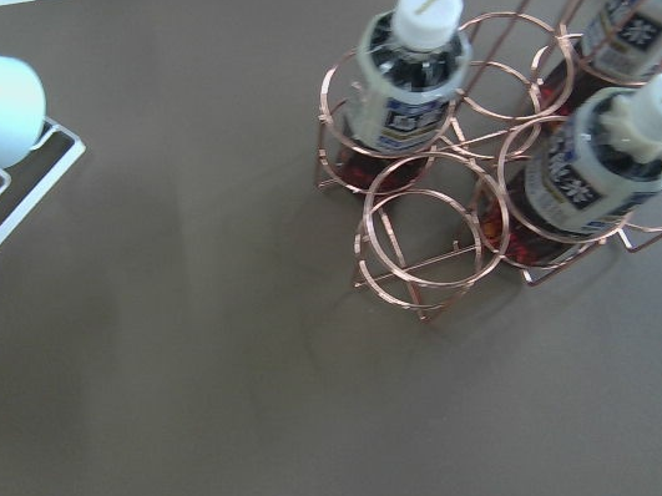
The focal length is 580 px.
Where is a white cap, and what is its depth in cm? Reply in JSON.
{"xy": [428, 9], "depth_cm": 31.5}
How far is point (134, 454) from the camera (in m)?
0.41
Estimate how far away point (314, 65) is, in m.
0.53
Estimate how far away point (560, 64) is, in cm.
49.1
